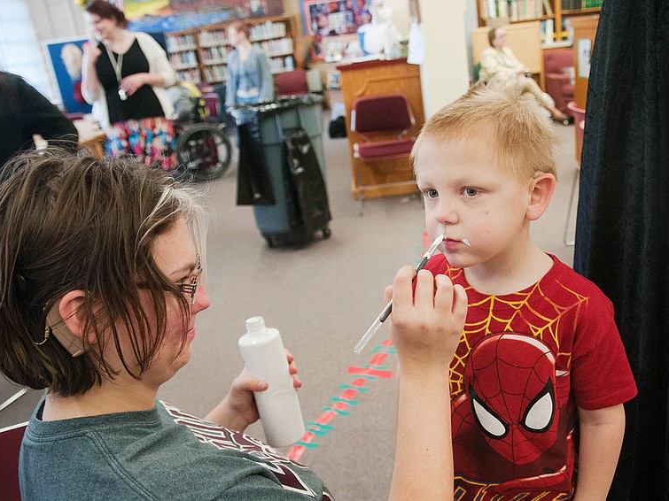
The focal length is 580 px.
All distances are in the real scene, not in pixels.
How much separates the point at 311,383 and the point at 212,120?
7.80m

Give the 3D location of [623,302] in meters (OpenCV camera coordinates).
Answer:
(0.55, 0.10, 1.09)

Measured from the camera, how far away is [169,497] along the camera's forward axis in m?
0.64

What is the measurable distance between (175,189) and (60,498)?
412 millimetres

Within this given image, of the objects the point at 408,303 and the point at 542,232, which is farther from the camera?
the point at 542,232

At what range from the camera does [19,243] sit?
2.22ft

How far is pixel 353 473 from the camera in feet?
6.27

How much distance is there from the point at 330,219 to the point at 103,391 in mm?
3567

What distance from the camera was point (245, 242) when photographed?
4541 millimetres

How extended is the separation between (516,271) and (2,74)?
6.41 feet

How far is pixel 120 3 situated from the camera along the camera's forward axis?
35.4ft

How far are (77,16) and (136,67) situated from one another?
8.17m

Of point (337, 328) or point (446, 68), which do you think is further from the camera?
point (446, 68)

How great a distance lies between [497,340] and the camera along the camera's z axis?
93cm

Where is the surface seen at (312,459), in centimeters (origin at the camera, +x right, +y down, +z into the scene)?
(-8, 73, 200)

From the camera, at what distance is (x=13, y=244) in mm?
677

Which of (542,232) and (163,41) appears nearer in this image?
(542,232)

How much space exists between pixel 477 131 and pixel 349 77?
4332mm

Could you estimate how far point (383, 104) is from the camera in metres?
4.69

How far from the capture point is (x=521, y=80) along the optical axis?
0.99 meters

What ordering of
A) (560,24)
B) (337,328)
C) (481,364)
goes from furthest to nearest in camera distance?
1. (560,24)
2. (337,328)
3. (481,364)

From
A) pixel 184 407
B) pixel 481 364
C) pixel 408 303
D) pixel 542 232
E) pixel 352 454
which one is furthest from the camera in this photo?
pixel 542 232

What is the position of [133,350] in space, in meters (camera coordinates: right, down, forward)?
(-0.26, 0.13, 0.73)
